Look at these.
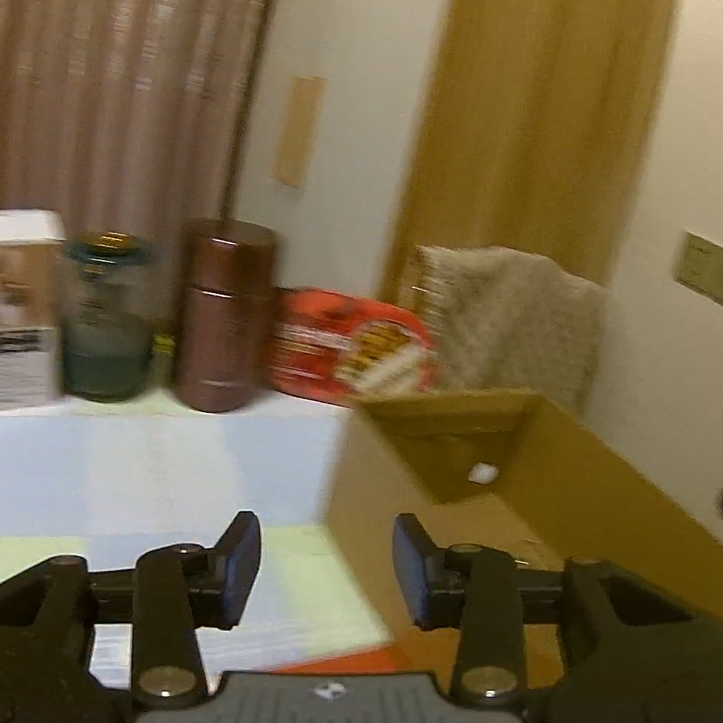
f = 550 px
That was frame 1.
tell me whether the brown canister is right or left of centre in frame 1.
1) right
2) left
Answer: 2)
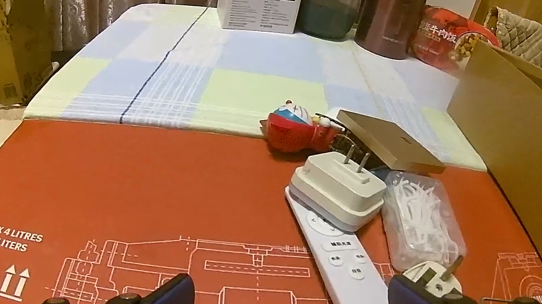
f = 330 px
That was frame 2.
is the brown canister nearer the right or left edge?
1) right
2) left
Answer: 1)
